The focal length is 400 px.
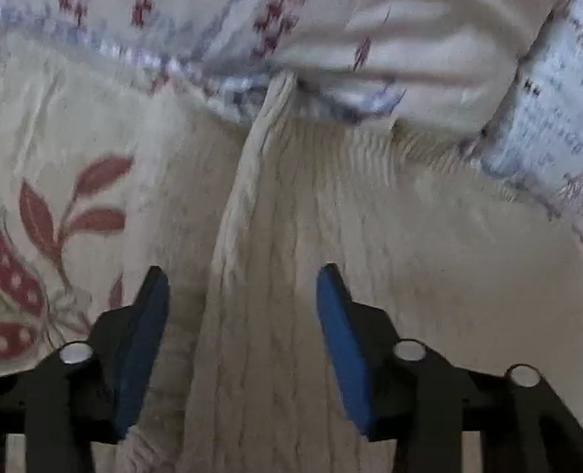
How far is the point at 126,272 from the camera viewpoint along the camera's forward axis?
0.450 ft

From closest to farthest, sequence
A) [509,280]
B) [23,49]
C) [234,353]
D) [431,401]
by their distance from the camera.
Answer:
[431,401] → [234,353] → [23,49] → [509,280]

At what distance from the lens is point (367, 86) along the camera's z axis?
0.234 metres

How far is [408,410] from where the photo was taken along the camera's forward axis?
0.237 ft

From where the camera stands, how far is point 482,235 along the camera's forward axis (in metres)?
0.304

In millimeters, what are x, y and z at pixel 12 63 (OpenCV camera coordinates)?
(-142, -85, 156)

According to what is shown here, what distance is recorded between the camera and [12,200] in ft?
0.429

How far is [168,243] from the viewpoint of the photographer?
0.143 meters

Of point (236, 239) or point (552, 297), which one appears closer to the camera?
point (236, 239)

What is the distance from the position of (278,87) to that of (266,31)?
36 mm

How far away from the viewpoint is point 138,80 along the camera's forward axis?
19.8 cm

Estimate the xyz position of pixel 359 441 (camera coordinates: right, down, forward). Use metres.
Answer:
(0.029, 0.083, 0.147)

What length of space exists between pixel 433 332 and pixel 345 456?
96 millimetres

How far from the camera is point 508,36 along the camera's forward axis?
24.5cm

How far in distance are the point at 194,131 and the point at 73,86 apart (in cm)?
7.1

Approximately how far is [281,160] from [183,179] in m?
0.058

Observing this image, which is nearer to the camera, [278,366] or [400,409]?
[400,409]

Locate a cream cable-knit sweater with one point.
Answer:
(281, 210)
